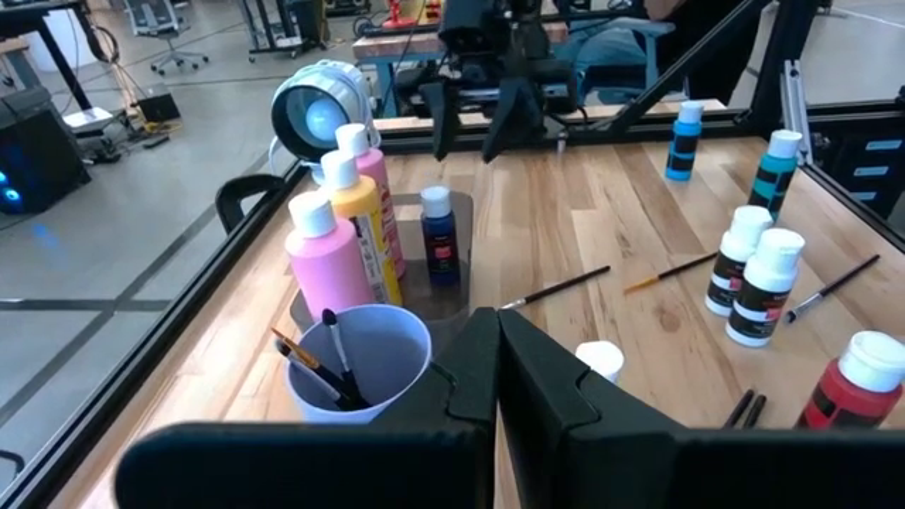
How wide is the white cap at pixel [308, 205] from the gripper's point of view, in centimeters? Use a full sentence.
The physical width of the white cap at pixel [308, 205] comes out to 2.8 centimeters.
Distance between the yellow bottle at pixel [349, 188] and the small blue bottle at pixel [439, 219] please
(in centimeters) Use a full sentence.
Going straight from the yellow bottle at pixel [349, 188] to the small blue bottle at pixel [439, 219] covers 10.2 centimeters.
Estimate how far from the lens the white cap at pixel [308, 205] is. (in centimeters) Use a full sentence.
The range from the camera to the white cap at pixel [308, 205] is 30.9 centimeters.
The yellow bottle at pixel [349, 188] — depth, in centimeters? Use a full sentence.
The estimated depth of the yellow bottle at pixel [349, 188] from the camera is 37.2 centimeters.
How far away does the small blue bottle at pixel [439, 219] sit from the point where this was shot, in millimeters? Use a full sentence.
The small blue bottle at pixel [439, 219] sits 444 millimeters from the camera.
